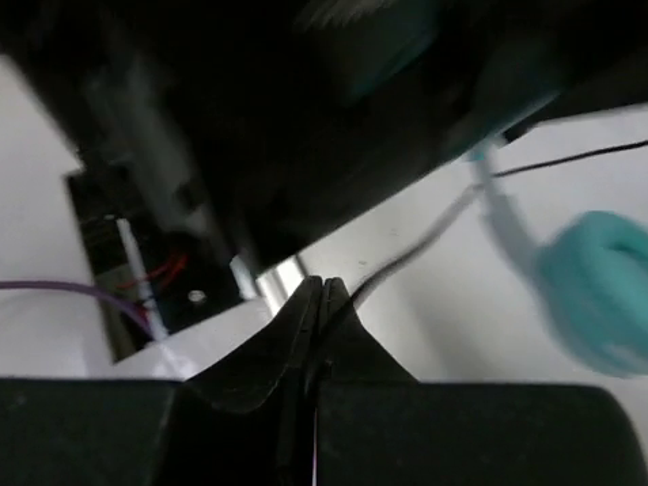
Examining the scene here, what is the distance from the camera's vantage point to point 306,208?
0.12m

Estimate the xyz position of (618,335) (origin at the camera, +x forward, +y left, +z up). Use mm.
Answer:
(241, -136, -43)

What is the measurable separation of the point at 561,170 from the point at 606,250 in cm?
26.5

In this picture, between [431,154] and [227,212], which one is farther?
[431,154]

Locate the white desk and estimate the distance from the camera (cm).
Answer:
[468,334], 42.3 cm

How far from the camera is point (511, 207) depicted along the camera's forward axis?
47.5cm

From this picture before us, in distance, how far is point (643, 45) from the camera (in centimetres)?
12.0

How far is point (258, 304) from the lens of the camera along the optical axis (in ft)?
1.45

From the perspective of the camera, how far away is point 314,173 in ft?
0.36

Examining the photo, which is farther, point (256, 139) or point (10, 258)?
point (10, 258)

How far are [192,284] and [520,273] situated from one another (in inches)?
10.91

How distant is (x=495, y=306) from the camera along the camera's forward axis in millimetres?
432

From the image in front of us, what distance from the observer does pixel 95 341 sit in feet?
1.44

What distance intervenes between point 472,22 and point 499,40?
1.1cm

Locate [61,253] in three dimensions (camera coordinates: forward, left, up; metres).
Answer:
(0.479, 0.232, -0.009)

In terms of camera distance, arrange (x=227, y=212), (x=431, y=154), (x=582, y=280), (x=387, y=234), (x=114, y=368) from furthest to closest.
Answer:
1. (x=387, y=234)
2. (x=114, y=368)
3. (x=582, y=280)
4. (x=431, y=154)
5. (x=227, y=212)

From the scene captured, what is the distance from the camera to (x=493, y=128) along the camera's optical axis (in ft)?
0.43

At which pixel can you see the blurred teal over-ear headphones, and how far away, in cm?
(624,295), 23.9 cm

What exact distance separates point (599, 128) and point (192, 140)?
525 mm
